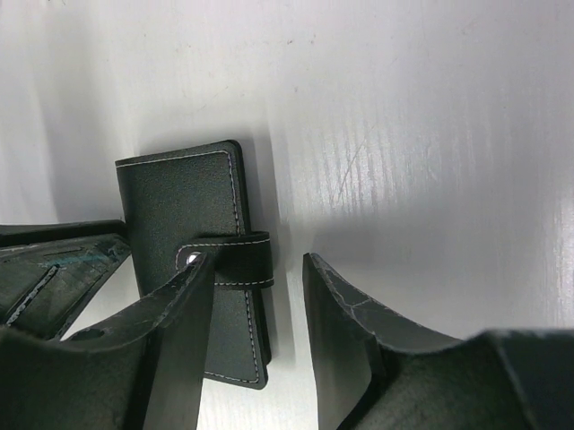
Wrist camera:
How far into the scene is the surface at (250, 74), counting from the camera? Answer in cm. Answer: 15.6 cm
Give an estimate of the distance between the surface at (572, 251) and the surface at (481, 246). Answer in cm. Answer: 2.3 cm
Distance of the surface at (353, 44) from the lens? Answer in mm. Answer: 133 mm
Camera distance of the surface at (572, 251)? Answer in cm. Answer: 11.3 cm
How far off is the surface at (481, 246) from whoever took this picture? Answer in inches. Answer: 4.9 in
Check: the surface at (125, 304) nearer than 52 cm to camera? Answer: Yes
